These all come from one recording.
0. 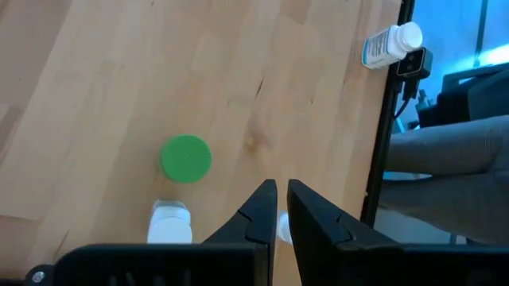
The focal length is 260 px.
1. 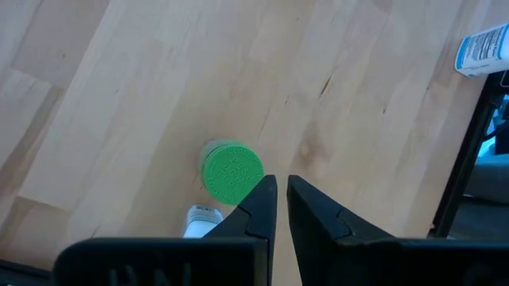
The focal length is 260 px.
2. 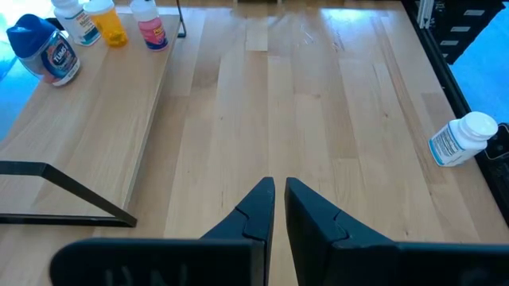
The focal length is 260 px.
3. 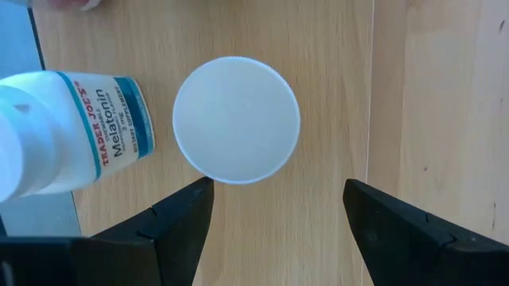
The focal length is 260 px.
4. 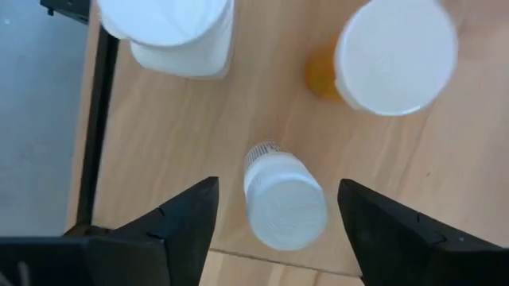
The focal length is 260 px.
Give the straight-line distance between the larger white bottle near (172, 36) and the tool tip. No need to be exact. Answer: Distance from the claw tips to the larger white bottle near (172, 36) is estimated at 71 mm.
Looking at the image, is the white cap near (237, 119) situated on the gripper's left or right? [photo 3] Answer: Compared with the jaws, the white cap near (237, 119) is off to the left.
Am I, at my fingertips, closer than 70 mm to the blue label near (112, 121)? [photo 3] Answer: no
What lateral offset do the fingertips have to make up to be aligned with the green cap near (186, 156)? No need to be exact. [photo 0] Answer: To be in line with the green cap near (186, 156), the fingertips should slide 74 mm left.
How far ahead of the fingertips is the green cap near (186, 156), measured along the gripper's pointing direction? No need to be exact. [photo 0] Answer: Moving straight along its axis, the tool tip reaches the level of the green cap near (186, 156) after 119 mm.
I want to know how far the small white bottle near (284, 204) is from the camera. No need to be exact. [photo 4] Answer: The z-distance from the camera to the small white bottle near (284, 204) is 108 mm.
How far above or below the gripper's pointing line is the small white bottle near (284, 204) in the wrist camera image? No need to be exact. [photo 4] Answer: In the gripper frame, the vertical correction needed to align with the small white bottle near (284, 204) is 5 mm down.
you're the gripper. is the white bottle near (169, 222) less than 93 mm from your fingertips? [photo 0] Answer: no
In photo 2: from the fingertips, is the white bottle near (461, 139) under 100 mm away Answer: no
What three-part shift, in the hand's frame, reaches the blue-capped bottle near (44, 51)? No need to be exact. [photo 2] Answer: I can touch the blue-capped bottle near (44, 51) with my fingertips by moving 317 mm left, 57 mm up and 292 mm forward.
